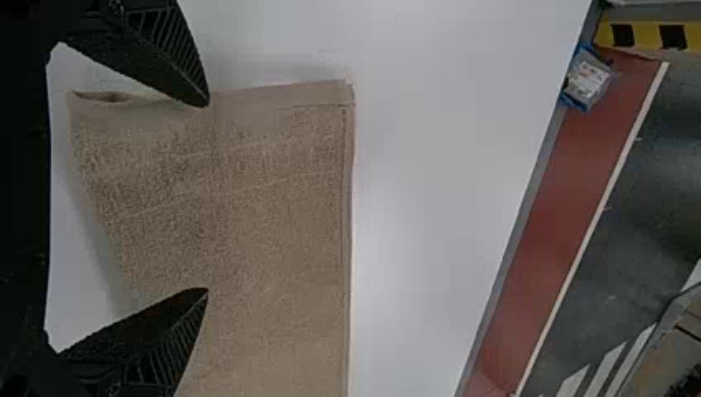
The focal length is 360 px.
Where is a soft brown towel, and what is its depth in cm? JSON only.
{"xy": [217, 181], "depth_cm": 23.3}
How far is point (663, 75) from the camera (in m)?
2.230
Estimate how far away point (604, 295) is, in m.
3.407
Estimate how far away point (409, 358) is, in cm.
44.8
